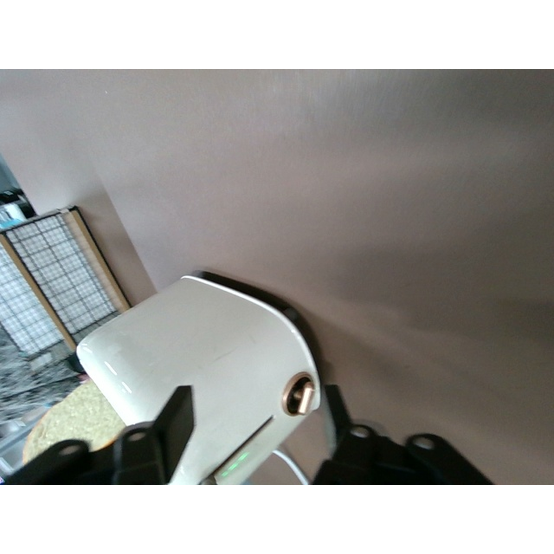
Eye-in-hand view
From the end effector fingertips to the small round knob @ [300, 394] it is 0.150 m.
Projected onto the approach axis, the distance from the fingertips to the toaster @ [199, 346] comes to 0.124 m.
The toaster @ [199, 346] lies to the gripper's left.
